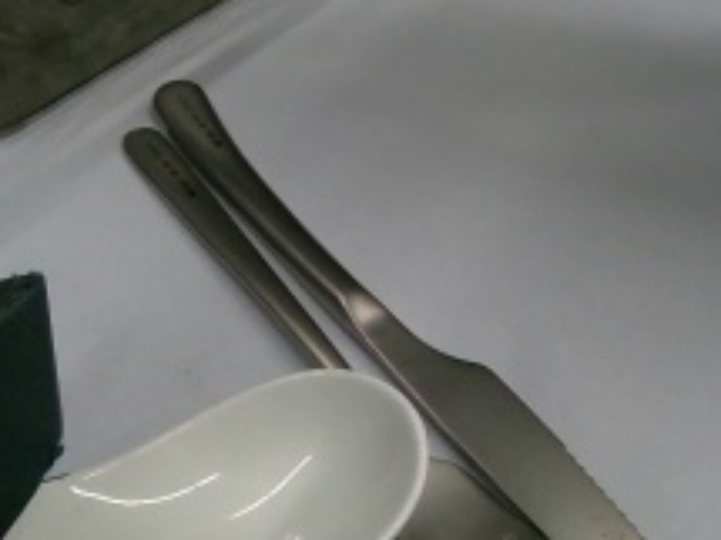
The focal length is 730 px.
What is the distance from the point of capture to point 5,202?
0.658 ft

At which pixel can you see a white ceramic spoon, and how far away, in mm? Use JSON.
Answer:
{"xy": [243, 491], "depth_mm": 142}

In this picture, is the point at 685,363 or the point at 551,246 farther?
the point at 551,246

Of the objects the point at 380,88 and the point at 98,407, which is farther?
the point at 380,88

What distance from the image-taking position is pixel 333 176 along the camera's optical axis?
0.23m

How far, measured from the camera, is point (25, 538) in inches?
5.12

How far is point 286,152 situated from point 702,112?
6.40 inches

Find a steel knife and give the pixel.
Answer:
(424, 390)

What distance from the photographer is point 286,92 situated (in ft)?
0.83

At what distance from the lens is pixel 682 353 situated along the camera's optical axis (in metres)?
0.20

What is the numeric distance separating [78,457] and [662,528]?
127 mm

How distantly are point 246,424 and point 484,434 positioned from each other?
0.05m

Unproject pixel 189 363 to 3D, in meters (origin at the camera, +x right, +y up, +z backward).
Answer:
(-0.041, -0.022, -0.173)

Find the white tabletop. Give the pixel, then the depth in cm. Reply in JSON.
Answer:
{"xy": [645, 152], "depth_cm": 25.6}

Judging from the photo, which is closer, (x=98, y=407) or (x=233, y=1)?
(x=98, y=407)

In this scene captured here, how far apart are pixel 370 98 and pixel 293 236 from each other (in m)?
0.08

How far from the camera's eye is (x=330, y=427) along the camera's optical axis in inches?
5.84

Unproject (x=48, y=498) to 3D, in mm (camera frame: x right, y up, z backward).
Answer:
(-58, -43, -135)

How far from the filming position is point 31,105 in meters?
0.22

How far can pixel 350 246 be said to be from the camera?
20.6 centimetres
